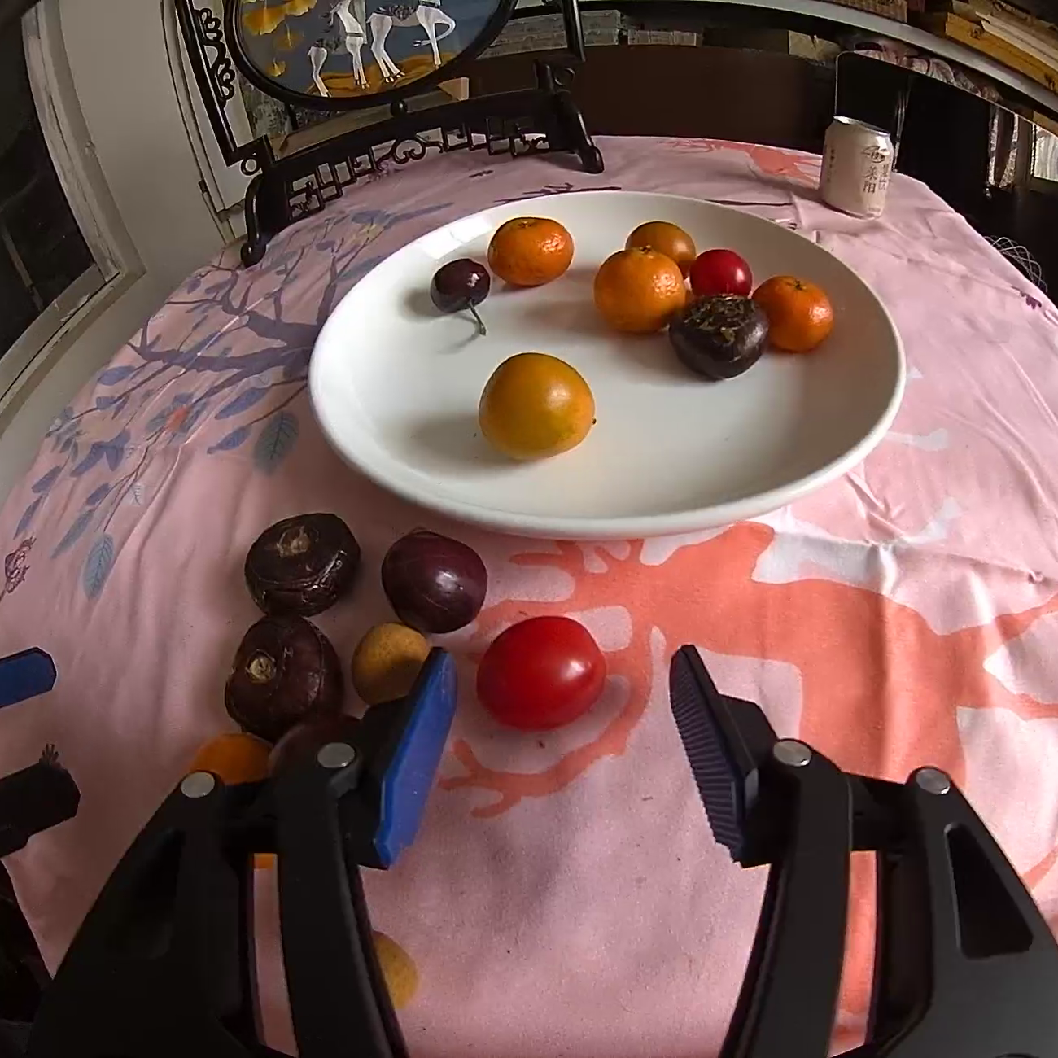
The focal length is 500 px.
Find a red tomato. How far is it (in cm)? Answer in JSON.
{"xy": [539, 673], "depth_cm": 11.5}
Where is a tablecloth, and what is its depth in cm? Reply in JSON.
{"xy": [937, 618], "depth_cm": 12.8}
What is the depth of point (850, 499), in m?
0.16
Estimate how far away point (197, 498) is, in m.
0.19
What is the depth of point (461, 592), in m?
0.13
